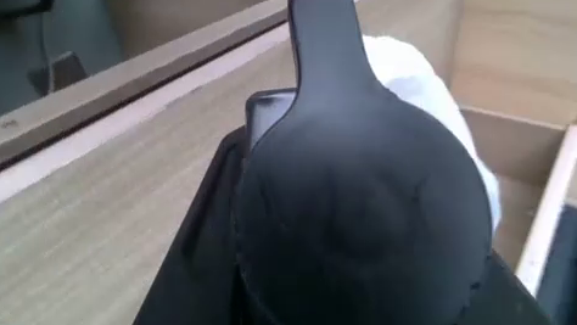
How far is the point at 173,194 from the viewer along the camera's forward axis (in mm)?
300

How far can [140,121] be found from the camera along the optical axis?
0.261 metres

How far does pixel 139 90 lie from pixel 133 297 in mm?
171

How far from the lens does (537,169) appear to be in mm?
825

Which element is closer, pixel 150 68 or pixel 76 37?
pixel 150 68

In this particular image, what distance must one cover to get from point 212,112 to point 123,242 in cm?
11.5

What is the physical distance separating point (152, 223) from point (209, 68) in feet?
0.414

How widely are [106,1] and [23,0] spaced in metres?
0.172

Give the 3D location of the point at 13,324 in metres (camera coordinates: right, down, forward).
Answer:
(-0.166, 0.098, 0.233)

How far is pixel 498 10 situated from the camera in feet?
2.439

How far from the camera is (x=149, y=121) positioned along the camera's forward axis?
264 mm

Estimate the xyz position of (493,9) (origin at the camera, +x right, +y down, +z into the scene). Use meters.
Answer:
(0.383, -0.287, 0.749)

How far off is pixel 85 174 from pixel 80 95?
0.395ft

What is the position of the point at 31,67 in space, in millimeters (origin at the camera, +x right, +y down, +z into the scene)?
(-522, -193, 782)

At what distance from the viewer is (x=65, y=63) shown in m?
0.832

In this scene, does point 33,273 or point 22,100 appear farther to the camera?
point 22,100

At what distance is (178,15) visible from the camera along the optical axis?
82.5 centimetres

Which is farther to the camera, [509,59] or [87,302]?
[509,59]

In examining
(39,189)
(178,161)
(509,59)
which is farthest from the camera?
(509,59)

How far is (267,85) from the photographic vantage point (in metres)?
0.340

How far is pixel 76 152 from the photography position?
237mm

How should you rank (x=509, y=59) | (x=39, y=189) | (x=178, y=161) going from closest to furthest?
(x=39, y=189) < (x=178, y=161) < (x=509, y=59)
